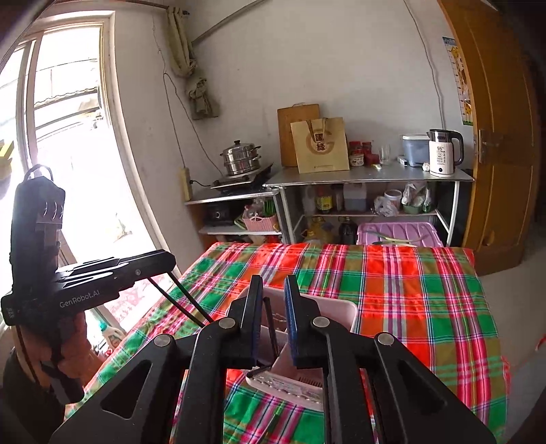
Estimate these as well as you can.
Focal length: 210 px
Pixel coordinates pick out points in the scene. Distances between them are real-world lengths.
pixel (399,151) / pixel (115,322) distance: 85.7 in
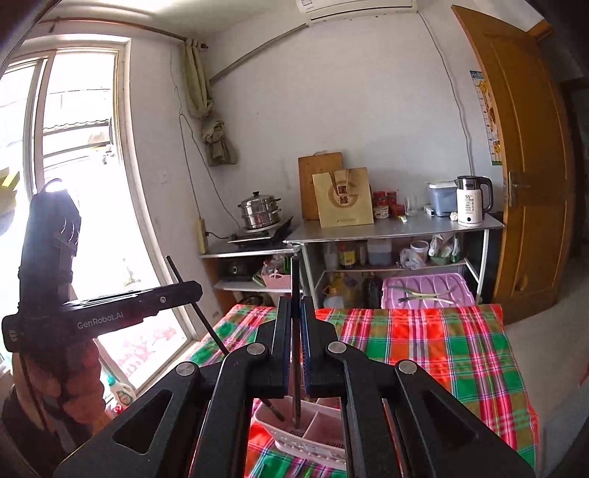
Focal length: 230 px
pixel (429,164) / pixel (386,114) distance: 16.8 in
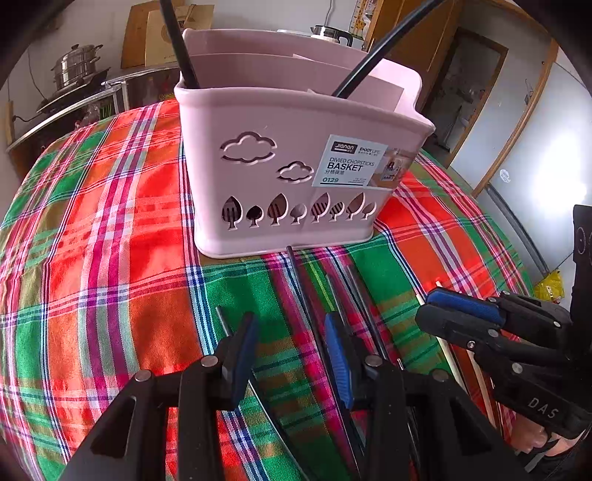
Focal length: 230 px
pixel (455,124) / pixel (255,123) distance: 166.9 in
